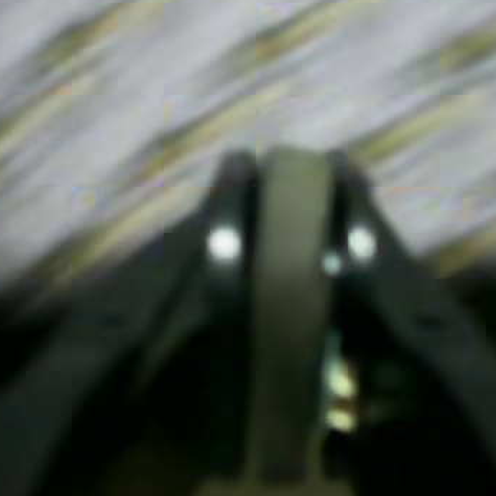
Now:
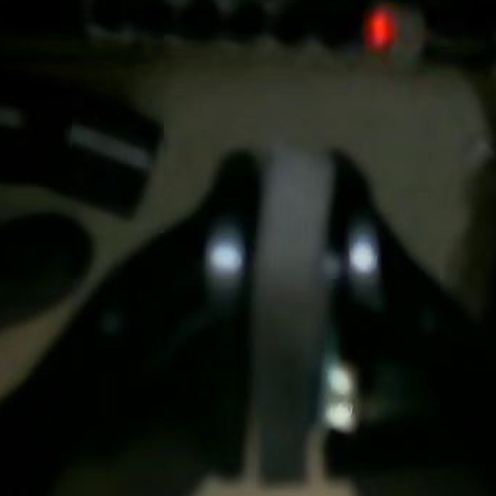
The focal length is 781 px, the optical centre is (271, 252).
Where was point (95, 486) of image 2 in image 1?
on the gripper
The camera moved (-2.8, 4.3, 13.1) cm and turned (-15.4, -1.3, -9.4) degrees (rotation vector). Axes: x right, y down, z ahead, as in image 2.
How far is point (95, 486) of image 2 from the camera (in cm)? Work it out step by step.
Match in image 1: it moves with the camera, so can't triangulate
Depth by eye ≈ 7.1 cm
